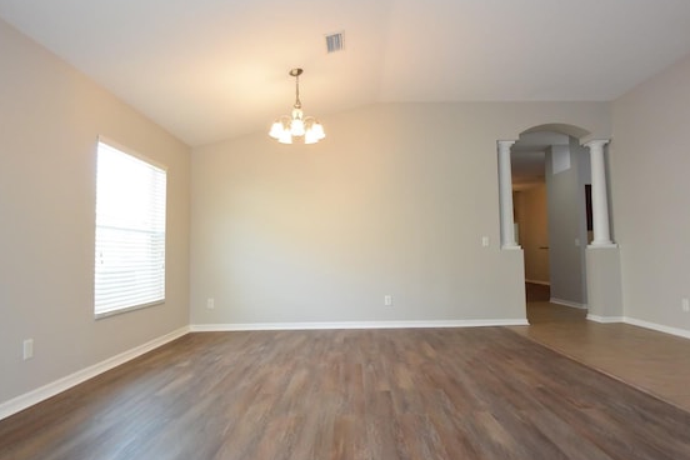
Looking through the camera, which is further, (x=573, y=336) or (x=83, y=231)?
(x=573, y=336)

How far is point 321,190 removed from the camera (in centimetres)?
510

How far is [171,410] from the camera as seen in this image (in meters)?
2.41

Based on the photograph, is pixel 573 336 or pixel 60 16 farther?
pixel 573 336

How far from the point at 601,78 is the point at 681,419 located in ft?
13.0

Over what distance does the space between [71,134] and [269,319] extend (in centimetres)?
300

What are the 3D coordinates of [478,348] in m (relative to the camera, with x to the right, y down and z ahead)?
(1.35, 1.20, 3.78)

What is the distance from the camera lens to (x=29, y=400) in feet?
8.30

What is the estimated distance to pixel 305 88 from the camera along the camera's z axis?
429cm

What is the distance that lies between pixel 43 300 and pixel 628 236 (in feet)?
20.5

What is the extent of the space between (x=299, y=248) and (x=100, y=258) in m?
2.28

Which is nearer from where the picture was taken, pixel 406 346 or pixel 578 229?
pixel 406 346

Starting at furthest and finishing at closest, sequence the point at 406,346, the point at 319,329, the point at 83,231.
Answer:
the point at 319,329 > the point at 406,346 > the point at 83,231

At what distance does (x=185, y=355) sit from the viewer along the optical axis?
3783mm

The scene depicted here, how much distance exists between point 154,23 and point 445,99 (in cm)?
361

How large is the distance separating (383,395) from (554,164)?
6.20 meters

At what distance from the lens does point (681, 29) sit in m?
3.50

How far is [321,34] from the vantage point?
3.35m

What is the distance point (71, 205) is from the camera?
9.79 ft

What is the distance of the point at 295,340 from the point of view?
433cm

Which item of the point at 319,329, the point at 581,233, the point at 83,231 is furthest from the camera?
the point at 581,233

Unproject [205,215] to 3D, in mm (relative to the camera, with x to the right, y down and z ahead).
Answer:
(-1866, -192, 5117)

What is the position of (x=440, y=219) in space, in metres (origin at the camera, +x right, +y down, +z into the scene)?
(1.30, -0.14, 5.04)
